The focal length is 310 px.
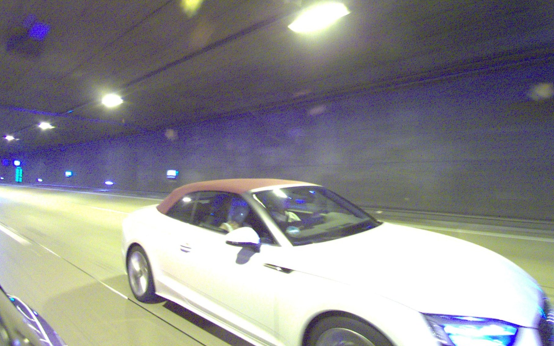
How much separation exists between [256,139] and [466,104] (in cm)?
864

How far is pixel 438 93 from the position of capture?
9.38 meters

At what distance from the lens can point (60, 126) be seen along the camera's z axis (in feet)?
72.0

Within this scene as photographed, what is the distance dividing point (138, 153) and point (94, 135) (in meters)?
6.29

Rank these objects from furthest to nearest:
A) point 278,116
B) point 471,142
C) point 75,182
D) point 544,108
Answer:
point 75,182, point 278,116, point 471,142, point 544,108

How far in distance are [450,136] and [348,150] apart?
3.43 metres

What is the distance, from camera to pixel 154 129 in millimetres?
20680

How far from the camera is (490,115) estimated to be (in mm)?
8480

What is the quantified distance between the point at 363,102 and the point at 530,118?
478 centimetres

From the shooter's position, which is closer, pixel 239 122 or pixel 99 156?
pixel 239 122

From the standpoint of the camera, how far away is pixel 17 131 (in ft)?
80.3

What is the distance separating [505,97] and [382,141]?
3533mm

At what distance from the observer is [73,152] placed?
31458 millimetres

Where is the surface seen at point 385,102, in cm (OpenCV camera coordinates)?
(374, -237, 1052)

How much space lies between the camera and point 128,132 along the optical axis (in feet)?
74.6

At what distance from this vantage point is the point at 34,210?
12916 mm

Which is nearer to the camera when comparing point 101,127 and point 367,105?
point 367,105

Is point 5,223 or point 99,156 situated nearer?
point 5,223

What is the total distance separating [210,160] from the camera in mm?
16841

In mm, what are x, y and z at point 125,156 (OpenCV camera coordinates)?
(-11925, -1255, 24097)

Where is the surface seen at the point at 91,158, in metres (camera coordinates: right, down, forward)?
(-17.20, -1.28, 28.53)

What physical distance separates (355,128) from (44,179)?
40835 mm

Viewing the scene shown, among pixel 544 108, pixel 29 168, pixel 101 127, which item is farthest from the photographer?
pixel 29 168
